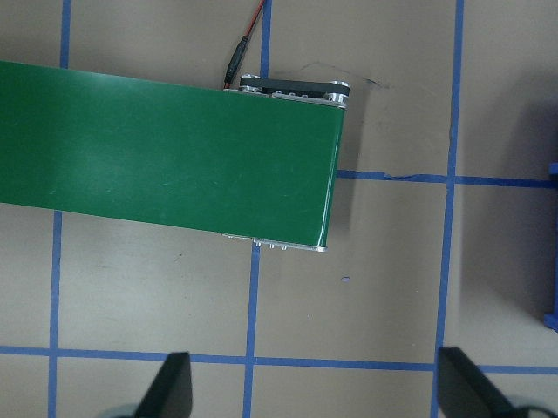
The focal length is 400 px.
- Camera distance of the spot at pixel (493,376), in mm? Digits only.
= 528
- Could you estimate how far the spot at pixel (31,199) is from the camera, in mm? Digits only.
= 429
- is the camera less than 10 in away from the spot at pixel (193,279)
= no
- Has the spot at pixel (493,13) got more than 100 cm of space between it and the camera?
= no
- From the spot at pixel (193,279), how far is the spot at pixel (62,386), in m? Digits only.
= 0.218
